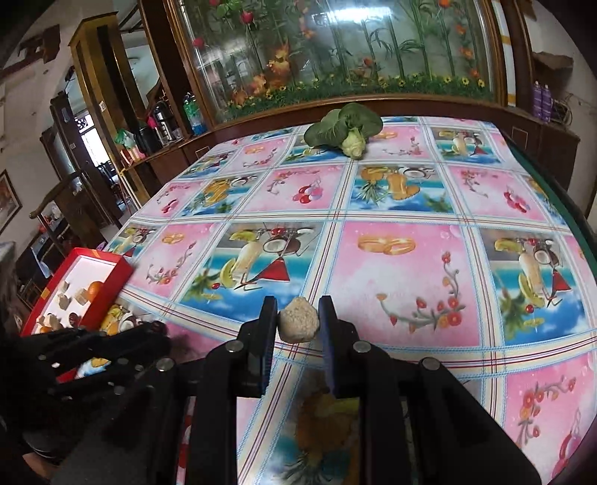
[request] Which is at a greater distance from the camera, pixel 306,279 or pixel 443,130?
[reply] Pixel 443,130
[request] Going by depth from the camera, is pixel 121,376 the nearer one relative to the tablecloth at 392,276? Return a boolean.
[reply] True
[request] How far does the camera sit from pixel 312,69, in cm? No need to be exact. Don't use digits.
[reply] Ninety-five centimetres
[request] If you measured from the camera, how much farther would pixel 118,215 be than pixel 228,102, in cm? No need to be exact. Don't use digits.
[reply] One hundred fifty-four centimetres
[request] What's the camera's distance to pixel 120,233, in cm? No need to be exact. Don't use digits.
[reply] Thirty-six centimetres
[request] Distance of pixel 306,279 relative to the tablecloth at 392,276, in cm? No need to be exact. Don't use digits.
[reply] Seven centimetres
